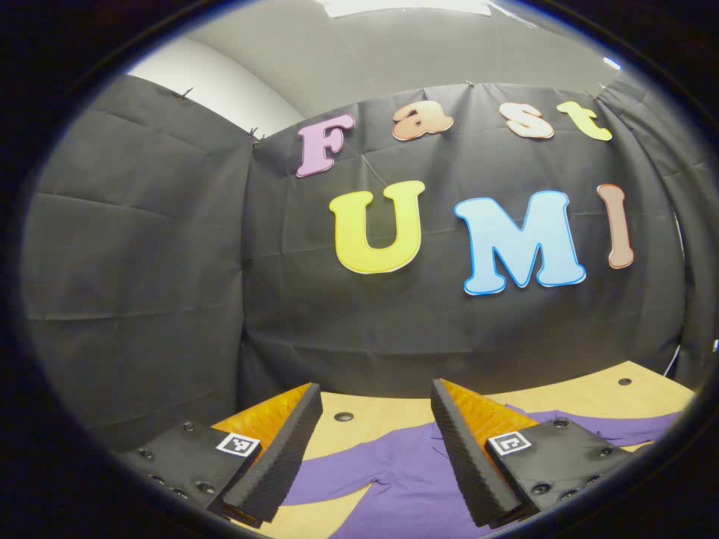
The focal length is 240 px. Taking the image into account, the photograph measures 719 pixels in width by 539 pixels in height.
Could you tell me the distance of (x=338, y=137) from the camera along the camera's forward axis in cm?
100.1

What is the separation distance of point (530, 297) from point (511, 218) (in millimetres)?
283

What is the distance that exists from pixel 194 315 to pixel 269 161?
99.9cm

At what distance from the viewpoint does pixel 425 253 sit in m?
0.734

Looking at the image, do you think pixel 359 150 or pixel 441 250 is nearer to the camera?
pixel 441 250

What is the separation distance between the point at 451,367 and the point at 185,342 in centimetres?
100.1

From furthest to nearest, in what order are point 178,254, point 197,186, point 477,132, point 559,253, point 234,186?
point 234,186 → point 197,186 → point 178,254 → point 477,132 → point 559,253

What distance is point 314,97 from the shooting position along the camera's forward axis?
2307 millimetres

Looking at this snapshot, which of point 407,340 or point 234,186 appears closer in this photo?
point 407,340

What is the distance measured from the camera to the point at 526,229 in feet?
1.939

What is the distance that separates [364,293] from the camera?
0.800 meters

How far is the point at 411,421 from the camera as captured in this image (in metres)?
0.526

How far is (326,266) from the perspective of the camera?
2.900 ft

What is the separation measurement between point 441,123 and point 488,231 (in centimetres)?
58.8

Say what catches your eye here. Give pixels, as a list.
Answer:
- garment (413,479)

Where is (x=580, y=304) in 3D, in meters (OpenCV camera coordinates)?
(0.682, 0.120, 0.499)

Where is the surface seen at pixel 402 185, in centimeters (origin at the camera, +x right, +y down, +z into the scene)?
(15.3, -35.0, 81.4)

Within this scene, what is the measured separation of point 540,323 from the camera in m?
0.552
